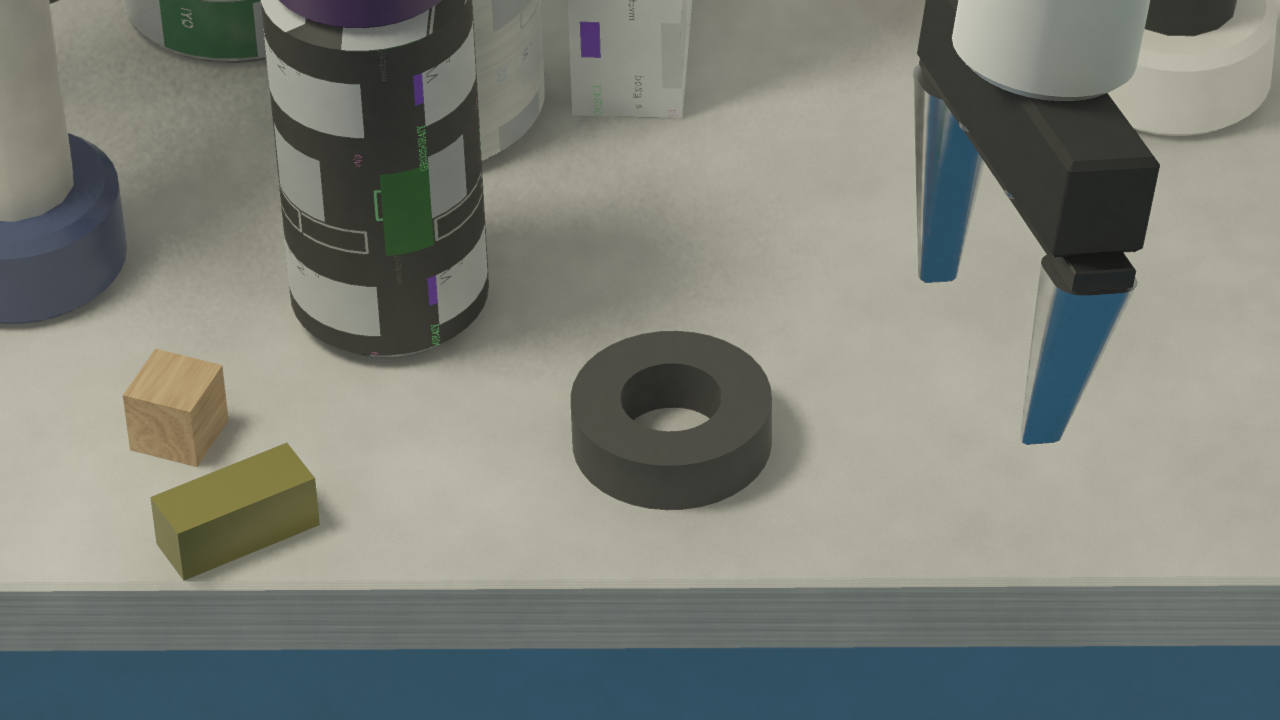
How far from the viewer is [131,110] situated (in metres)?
1.50

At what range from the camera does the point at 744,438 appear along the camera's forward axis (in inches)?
52.86

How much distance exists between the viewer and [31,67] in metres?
1.37

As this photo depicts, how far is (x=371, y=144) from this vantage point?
1.34 metres

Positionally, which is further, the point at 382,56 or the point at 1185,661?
the point at 1185,661

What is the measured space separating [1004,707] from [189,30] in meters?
1.02

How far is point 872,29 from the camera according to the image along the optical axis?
1.53m

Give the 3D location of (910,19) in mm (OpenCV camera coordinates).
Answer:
(96, -121, 1534)

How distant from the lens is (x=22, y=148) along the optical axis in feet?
4.55

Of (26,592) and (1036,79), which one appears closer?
(1036,79)

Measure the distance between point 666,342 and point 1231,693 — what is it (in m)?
1.11

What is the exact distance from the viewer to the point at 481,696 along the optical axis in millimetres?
2431

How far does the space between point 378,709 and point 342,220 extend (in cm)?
109.3

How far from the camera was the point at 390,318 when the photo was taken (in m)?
1.39

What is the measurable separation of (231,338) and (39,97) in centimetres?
10.2

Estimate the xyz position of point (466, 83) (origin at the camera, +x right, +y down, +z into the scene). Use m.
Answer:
(-0.054, -0.086, 1.347)

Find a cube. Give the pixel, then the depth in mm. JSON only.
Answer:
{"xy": [175, 407], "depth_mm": 1352}

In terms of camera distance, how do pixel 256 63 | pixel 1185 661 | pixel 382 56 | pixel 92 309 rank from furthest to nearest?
pixel 1185 661 > pixel 256 63 > pixel 92 309 > pixel 382 56
